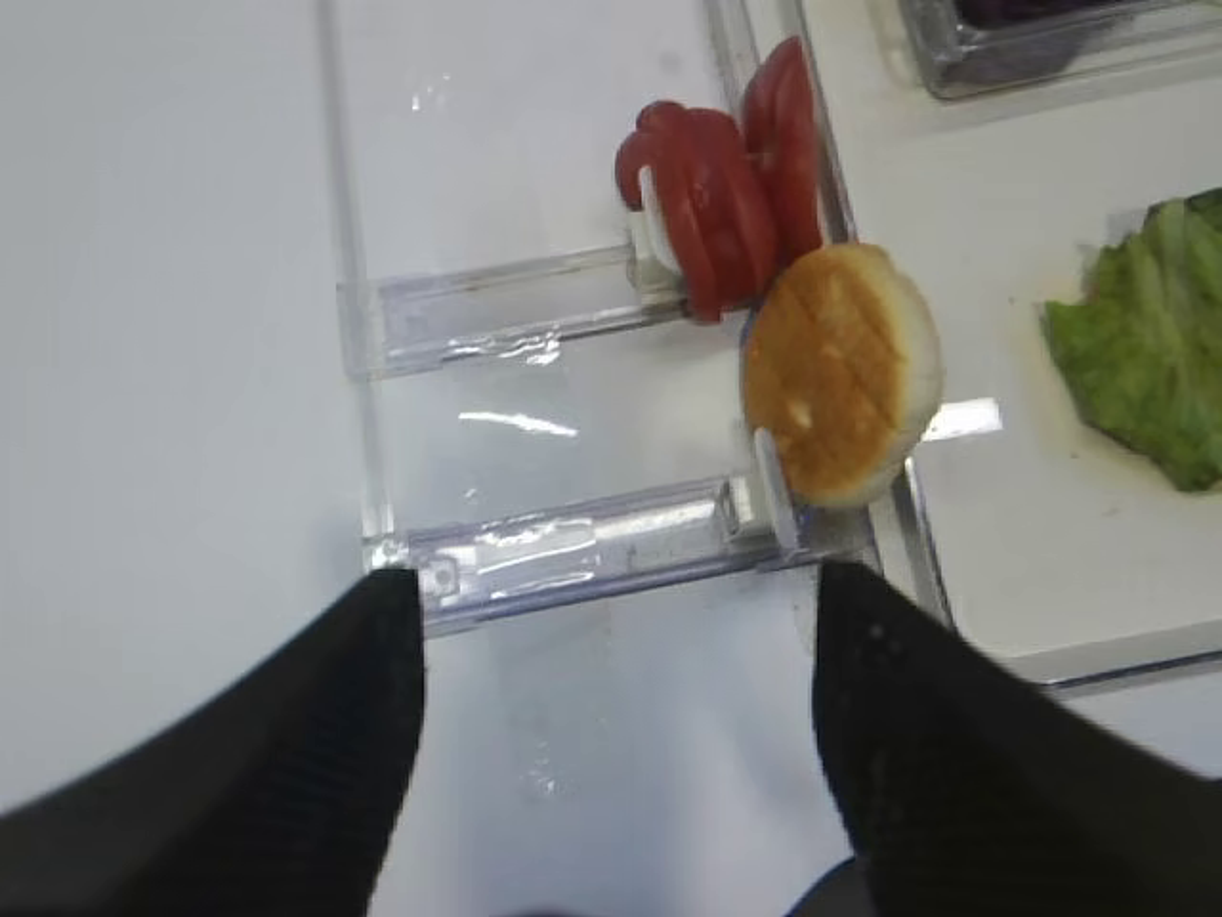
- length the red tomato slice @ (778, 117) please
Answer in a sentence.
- It's 0.07 meters long.
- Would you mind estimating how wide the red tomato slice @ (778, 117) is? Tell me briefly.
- Just about 0.02 meters.
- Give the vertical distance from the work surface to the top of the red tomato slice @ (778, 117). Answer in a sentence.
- It reaches 0.06 meters.
